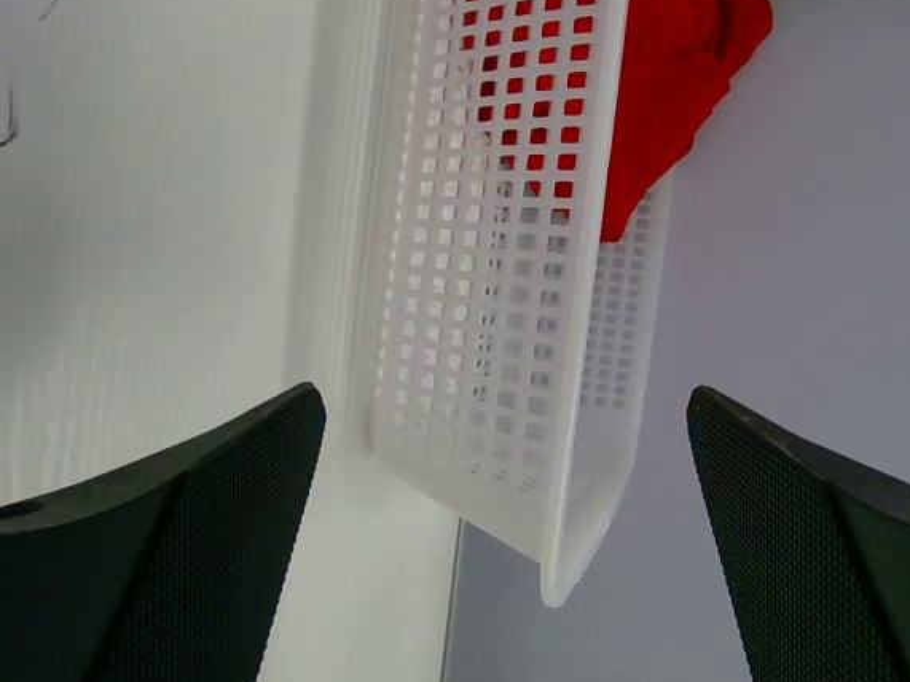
Input: Determine how far the end effector tips are from the basket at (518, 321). Measure in cm. Round it.
Output: 10cm
Input: Looking at the image, is the cloth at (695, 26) situated on the gripper's left or right?
Output: Right
Input: Along the approach vector, what's the offset from the TCP to the cloth? Measure in cm. Round it.
Output: 32cm
